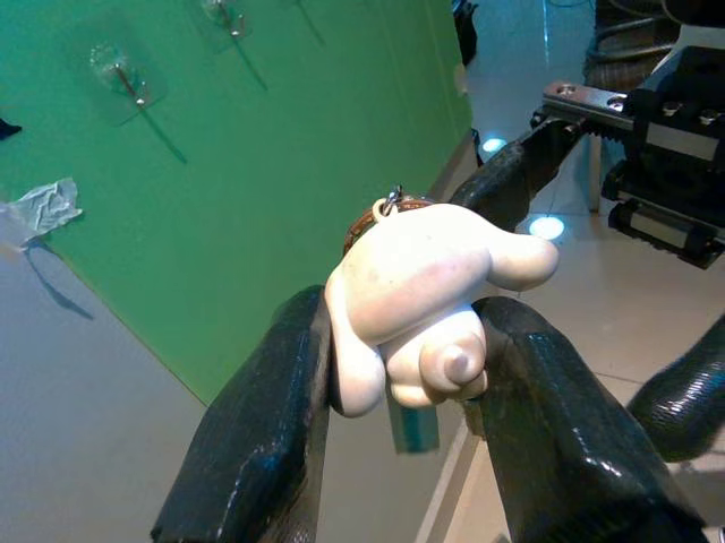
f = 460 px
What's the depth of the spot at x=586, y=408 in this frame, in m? 0.063 metres
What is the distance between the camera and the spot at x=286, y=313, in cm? 8.5 centimetres
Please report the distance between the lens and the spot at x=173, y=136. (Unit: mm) 330 millimetres
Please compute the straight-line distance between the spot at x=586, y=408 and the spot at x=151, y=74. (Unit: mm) 340 millimetres
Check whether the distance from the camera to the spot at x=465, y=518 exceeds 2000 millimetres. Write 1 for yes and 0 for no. 0
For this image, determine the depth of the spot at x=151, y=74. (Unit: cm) 31.1 centimetres
